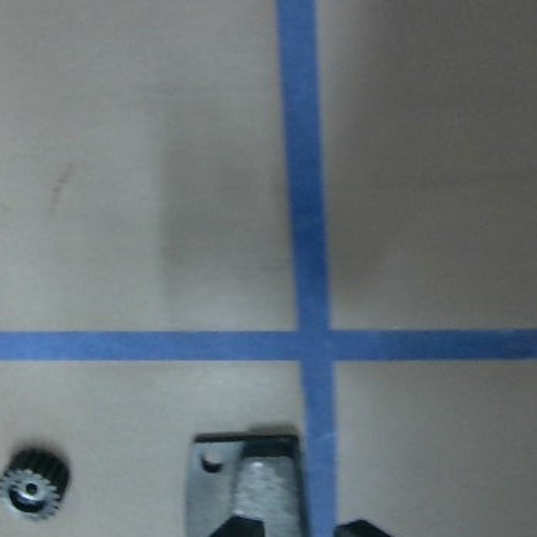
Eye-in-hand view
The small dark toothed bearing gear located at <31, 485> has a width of 2.1 cm.
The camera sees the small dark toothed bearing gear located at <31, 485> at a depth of 23.7 cm.
